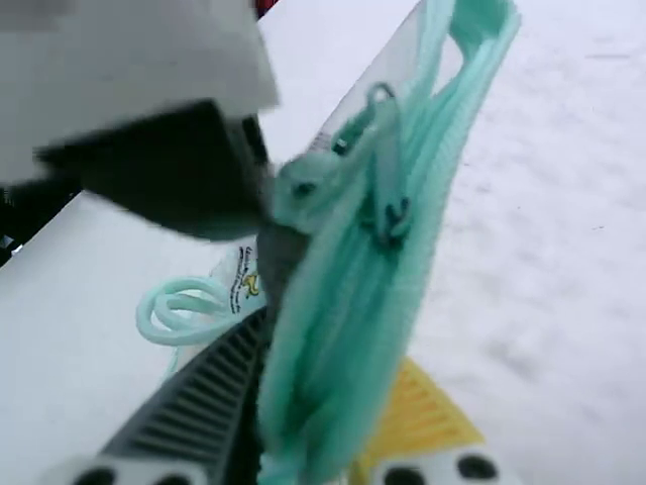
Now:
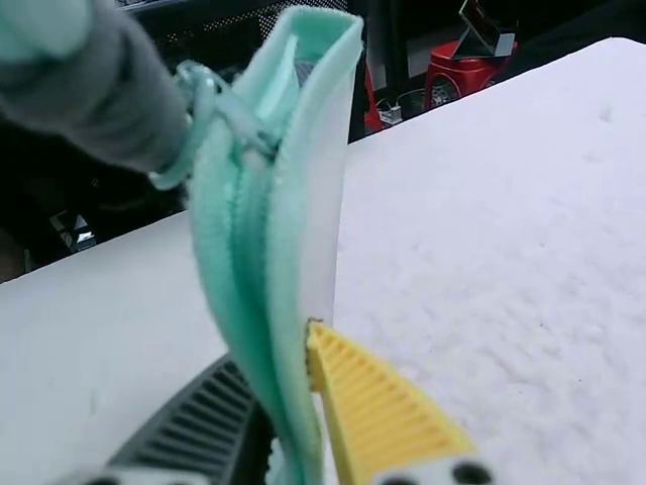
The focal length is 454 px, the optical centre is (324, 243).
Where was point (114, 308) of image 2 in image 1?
[62, 325]
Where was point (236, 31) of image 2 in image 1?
out of view
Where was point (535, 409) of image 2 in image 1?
[489, 260]
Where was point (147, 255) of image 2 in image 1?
[79, 261]
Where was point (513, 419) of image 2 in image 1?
[469, 279]
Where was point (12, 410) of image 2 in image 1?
out of view
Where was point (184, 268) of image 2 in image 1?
[118, 259]
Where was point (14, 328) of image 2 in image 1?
out of view
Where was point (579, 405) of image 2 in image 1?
[532, 239]
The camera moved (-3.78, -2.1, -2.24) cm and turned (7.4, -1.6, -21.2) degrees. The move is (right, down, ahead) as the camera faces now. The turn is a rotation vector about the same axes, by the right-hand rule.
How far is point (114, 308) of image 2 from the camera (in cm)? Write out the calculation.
In image 1: (62, 325)
Lens distortion: small
Corrected for the turn = (62, 325) rotated by (-7.4, 1.6, 21.2) degrees = (51, 284)
Shift in x = 51 - 114 = -63 px
Pixels from centre = 51 - 324 = -273 px
Depth = (focal length × move right - pixels from centre × move ahead) / shift = (454 × (-3.78) - (-273) × (-2.24)) / (-63) = (-1716.12 - 611.52) / (-63) = -2327.64 / (-63) = 36.9 cm
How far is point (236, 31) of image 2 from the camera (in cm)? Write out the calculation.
In image 1: out of view, so can't triangulate
Depth by eye ≈ 48.8 cm
